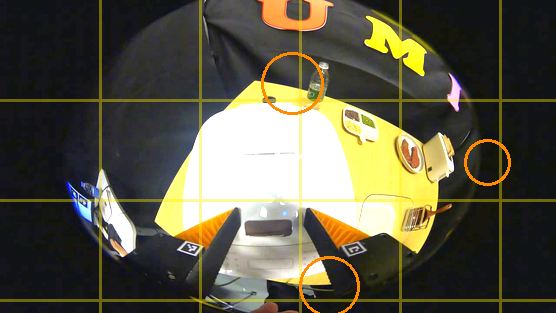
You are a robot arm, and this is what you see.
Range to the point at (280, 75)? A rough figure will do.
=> 22 inches
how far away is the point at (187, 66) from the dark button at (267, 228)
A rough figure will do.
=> 30 inches
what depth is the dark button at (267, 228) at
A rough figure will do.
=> 5 inches
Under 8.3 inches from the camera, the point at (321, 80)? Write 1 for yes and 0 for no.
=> 0
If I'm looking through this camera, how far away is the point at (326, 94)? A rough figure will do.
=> 23 inches
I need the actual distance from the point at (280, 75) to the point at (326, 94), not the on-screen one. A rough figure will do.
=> 10 inches
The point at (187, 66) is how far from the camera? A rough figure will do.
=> 16 inches
